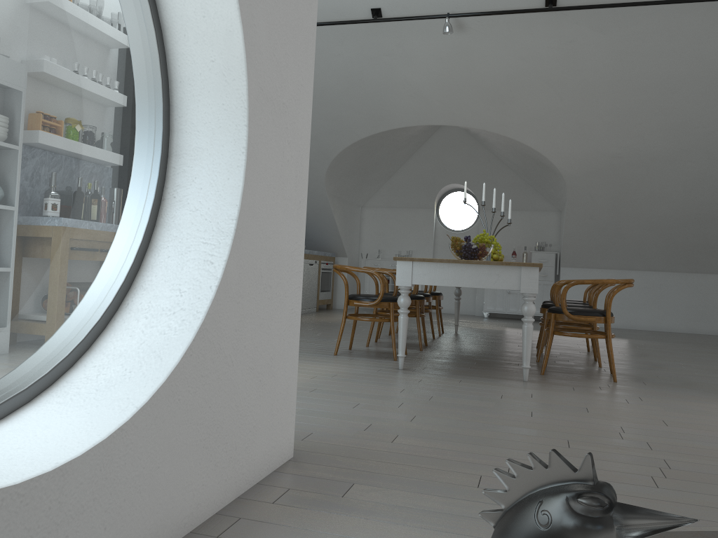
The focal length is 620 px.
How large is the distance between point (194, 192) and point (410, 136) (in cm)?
786

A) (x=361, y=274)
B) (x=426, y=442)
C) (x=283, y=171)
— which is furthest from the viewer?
(x=361, y=274)

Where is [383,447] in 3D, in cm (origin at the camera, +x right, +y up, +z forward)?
(9, -77, 244)

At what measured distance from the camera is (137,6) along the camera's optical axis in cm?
1612

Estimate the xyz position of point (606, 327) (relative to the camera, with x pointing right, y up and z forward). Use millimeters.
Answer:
(1877, -586, 4720)

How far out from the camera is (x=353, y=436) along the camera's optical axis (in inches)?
101

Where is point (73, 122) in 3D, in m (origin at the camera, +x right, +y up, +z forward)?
(-15.33, 6.85, 33.36)

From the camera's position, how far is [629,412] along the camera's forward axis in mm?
3330

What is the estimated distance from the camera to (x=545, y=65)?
23.5 ft

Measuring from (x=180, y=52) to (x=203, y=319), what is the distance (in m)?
0.80

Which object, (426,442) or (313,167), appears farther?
(313,167)

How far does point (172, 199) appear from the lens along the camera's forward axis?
1.84m

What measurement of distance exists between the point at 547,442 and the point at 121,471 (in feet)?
6.21

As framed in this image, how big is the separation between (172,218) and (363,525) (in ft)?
3.33

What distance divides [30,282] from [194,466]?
118 feet

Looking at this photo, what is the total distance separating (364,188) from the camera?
1077 cm

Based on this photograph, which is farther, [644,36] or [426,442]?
[644,36]

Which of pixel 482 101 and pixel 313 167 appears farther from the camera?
pixel 313 167

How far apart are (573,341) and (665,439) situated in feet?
14.8

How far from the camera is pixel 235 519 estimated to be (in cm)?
168

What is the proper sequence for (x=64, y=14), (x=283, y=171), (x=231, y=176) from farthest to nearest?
(x=64, y=14) → (x=283, y=171) → (x=231, y=176)

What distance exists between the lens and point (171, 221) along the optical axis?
182 cm

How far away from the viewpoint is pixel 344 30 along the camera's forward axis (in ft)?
24.1
